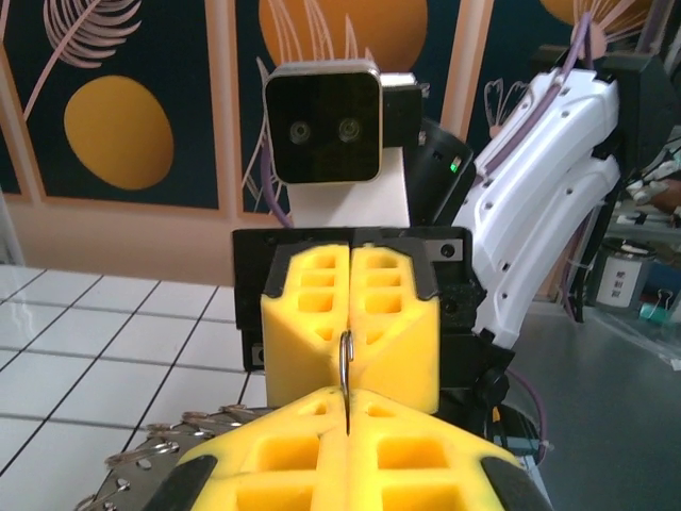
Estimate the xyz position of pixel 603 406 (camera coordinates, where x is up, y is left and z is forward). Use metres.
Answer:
(-0.187, -0.336, 0.527)

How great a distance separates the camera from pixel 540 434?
477 millimetres

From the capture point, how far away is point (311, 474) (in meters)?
0.060

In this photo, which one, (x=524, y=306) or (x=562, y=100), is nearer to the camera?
(x=562, y=100)

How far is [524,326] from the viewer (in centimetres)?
66.7

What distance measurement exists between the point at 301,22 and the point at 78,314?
1.743 ft

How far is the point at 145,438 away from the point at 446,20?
2.091ft

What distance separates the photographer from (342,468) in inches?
2.43

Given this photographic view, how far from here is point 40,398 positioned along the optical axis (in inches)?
18.82

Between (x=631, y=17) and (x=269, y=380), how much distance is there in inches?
27.58

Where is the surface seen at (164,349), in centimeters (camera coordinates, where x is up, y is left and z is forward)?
(-12.4, 23.5, 56.6)

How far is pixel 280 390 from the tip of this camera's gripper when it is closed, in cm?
2.8

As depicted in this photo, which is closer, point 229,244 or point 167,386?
point 167,386

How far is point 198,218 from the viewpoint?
0.732 meters

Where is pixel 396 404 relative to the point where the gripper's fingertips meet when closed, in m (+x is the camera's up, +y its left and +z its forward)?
(0.005, -0.010, -0.011)

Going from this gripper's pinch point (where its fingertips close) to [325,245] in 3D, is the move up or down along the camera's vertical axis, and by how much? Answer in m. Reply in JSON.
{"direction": "up", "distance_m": 0.039}

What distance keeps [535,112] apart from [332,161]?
0.801 ft

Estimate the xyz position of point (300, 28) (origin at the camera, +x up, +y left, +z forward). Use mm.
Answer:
(322, 53, 587)

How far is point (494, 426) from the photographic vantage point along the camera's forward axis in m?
0.492

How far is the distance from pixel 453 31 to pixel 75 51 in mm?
554

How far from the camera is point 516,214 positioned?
327 mm

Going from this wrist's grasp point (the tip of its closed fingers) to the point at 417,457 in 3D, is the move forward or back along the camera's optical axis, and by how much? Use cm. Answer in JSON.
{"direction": "back", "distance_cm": 2.0}

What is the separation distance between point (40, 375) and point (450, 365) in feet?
1.767

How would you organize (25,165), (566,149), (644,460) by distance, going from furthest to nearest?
(25,165) > (644,460) > (566,149)

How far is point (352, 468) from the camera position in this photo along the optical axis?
62 millimetres

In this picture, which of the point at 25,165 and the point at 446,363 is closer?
the point at 446,363

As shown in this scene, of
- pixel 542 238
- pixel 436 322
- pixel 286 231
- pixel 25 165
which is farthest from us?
pixel 25 165
